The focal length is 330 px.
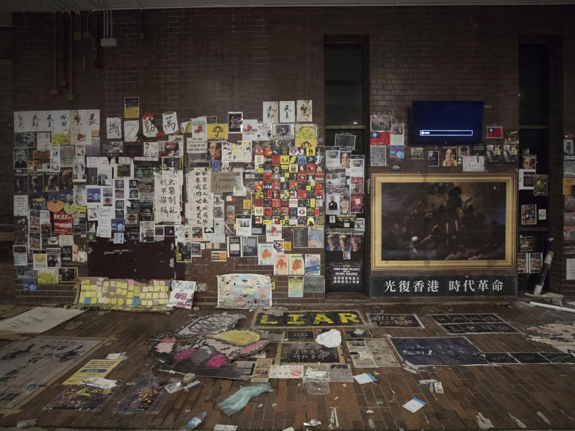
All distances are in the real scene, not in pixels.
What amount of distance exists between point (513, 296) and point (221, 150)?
562 centimetres

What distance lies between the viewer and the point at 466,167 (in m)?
5.71

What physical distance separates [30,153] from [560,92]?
30.5ft

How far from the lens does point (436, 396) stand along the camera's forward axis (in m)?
3.21

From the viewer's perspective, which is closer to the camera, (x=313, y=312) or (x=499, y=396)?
(x=499, y=396)

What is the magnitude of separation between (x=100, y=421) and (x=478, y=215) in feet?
19.6

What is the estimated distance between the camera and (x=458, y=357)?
390 cm

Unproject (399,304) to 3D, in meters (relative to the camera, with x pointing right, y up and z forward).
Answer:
(1.91, -1.52, 5.69)

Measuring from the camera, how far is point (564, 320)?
4988 mm

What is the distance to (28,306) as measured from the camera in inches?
223

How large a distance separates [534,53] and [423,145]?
2896 mm

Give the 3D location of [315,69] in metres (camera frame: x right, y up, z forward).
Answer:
(0.46, 2.46, 5.56)

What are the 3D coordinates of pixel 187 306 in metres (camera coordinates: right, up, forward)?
(-1.68, -1.52, 5.55)

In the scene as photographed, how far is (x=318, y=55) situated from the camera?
18.2 ft

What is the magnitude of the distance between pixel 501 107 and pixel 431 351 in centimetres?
433

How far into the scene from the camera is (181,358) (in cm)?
388

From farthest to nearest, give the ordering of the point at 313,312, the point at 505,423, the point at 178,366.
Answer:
the point at 313,312 > the point at 178,366 > the point at 505,423

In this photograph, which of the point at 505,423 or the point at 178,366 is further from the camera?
the point at 178,366

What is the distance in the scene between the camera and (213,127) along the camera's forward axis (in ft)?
18.5

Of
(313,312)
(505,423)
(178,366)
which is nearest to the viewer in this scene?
(505,423)

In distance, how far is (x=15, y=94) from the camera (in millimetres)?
5739

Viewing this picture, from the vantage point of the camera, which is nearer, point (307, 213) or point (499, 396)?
point (499, 396)

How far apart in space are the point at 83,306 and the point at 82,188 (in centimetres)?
203
